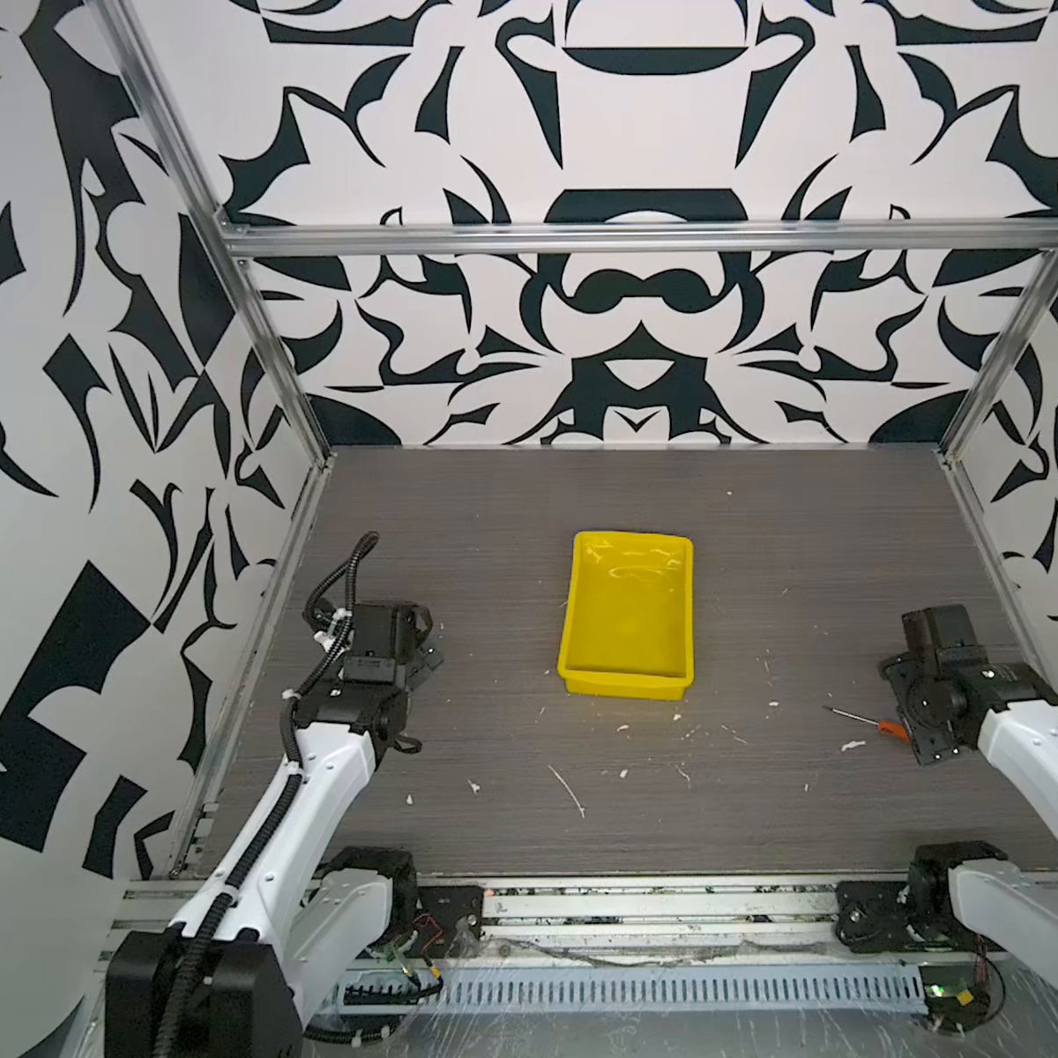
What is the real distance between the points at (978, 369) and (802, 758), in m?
0.741
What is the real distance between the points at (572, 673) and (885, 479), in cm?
71.4
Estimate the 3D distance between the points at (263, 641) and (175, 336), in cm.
46.3
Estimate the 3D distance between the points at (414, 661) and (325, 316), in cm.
60.7
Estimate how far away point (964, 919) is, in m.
0.633
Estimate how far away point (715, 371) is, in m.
1.157
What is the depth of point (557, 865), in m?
0.797
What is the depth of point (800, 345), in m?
1.123
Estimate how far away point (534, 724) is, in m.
0.907
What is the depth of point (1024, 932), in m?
0.546
